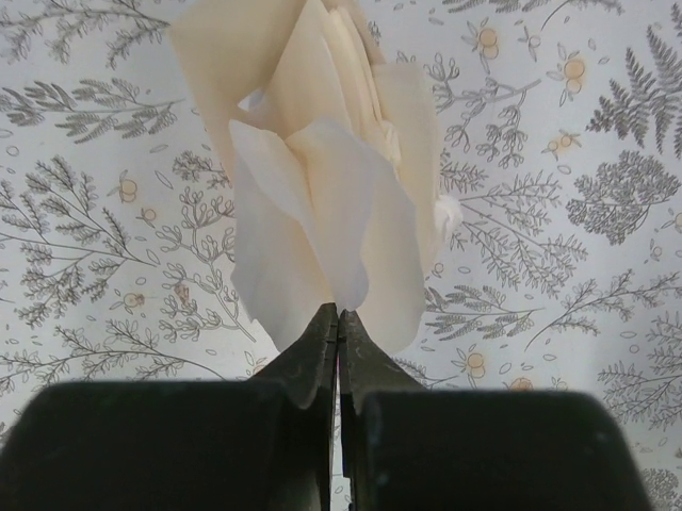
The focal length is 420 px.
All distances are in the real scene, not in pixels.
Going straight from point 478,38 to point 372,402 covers 11 inches.
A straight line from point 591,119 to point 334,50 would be 8 inches long.
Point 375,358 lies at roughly 4 inches from the camera.
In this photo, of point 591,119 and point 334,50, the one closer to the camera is point 334,50.
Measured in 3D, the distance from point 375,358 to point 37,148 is 10 inches.
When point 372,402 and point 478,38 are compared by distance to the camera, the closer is point 372,402.
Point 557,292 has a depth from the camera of 11 inches.
